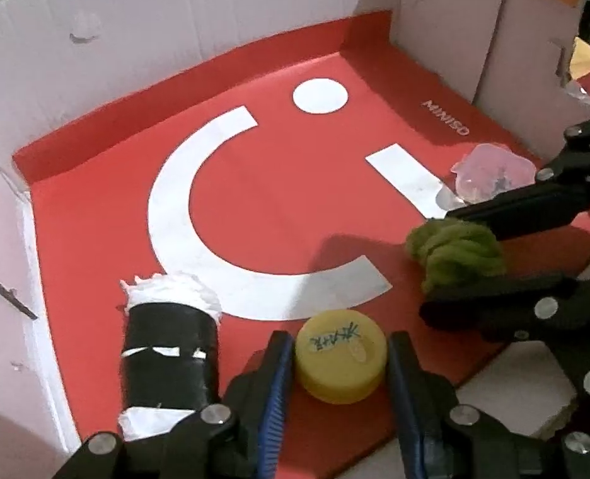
- What depth would a depth sensor at the camera report for point (520, 425), in centimetres? Just the number.
= 7.7
- Which of the two, the yellow cap or point (300, 191), is further from the camera? Don't guess: give "null" if it isn't shown.
= point (300, 191)
- What is the depth value of point (473, 357), in centimetres? Just the number.
= 12.3
- How far is the black-and-white roll from me, looking through this camera, in centimetres? Just the number. Don't guess: give "null" if it isn't shown.
= 10.9
